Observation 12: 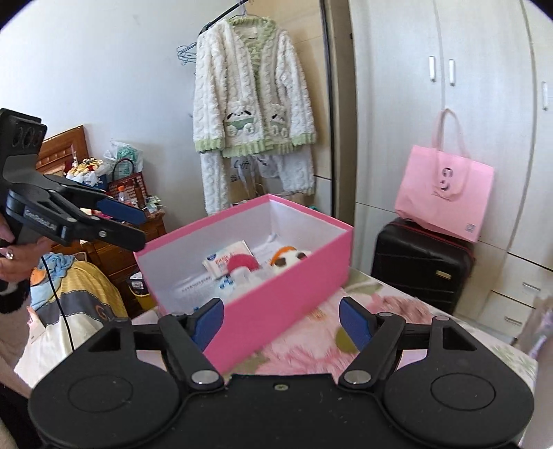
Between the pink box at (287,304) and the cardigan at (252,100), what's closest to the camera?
The pink box.

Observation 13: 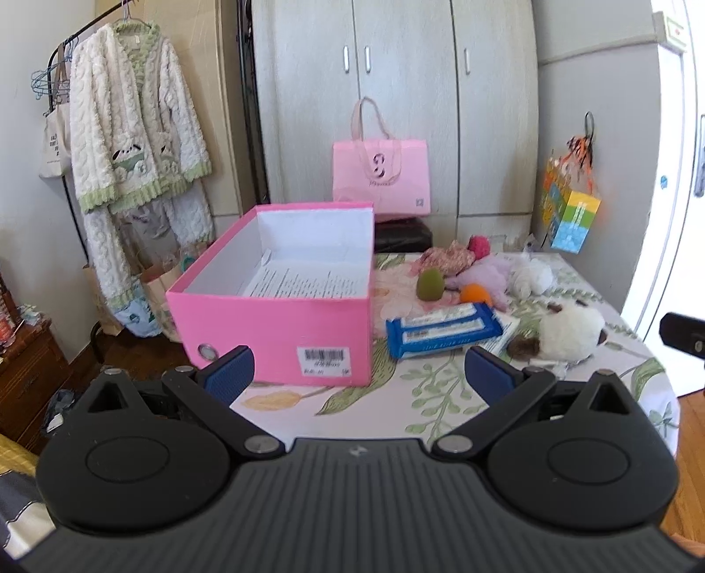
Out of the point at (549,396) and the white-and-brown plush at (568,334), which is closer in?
The point at (549,396).

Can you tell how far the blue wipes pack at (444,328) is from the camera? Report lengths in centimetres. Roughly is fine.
36 centimetres.

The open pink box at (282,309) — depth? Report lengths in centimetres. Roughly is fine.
28 centimetres.

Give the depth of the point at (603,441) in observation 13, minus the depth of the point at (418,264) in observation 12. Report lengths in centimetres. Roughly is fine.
-72 centimetres.

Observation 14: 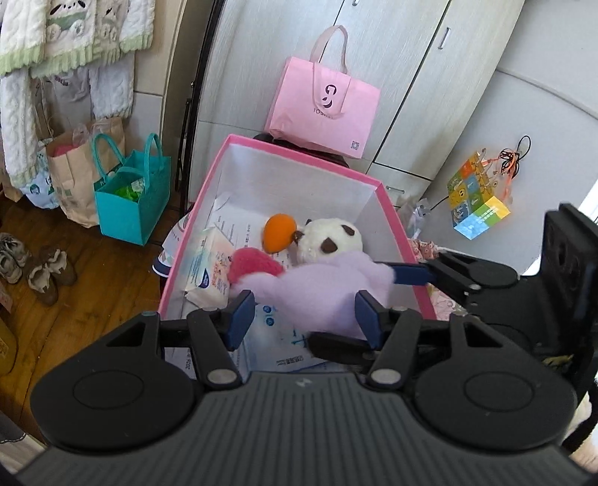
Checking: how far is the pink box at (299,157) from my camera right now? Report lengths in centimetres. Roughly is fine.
33 centimetres.

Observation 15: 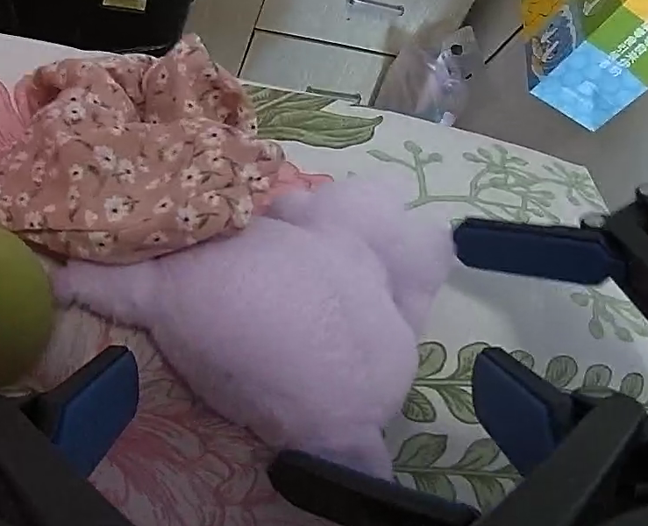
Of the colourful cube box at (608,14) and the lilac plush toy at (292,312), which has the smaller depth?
The lilac plush toy.

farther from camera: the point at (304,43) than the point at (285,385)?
Yes.

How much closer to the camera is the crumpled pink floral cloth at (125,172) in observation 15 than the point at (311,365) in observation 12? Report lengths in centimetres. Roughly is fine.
14 centimetres.

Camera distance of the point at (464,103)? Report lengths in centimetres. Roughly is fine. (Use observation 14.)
93 centimetres.

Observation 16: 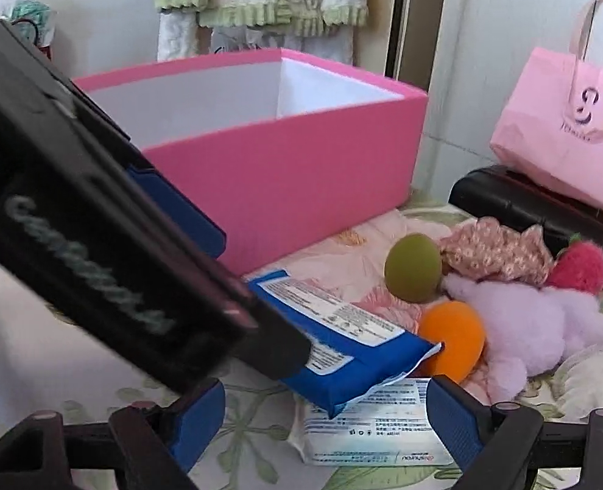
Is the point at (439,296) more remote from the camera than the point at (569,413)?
Yes.

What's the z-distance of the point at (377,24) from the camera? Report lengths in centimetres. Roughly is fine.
118 centimetres.

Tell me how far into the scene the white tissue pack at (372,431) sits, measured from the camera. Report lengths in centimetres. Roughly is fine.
19 centimetres.

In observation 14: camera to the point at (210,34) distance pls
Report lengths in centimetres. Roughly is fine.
66 centimetres.

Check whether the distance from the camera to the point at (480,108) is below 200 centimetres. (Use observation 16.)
Yes.

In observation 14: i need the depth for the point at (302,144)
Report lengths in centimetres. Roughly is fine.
85 centimetres.

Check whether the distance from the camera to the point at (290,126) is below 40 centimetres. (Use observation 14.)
No.

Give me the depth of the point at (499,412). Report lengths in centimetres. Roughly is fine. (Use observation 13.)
7 centimetres.

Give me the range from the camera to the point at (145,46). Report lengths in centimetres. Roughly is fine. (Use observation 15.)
68 centimetres.

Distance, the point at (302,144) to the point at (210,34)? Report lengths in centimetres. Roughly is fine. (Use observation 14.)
47 centimetres.

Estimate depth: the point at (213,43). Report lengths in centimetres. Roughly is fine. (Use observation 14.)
72 centimetres.

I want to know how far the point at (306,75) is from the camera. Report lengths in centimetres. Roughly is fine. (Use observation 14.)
76 centimetres.

